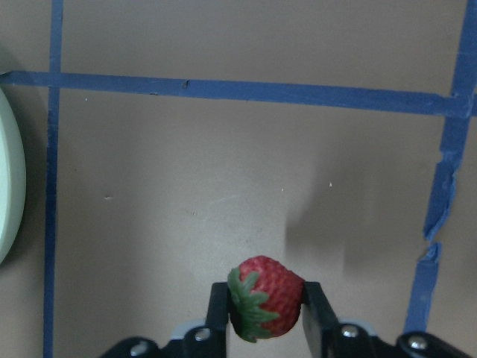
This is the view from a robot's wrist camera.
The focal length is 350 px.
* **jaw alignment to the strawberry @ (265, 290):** 0.1 cm to the left / 1.5 cm up.
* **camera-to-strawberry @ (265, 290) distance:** 14.0 cm.
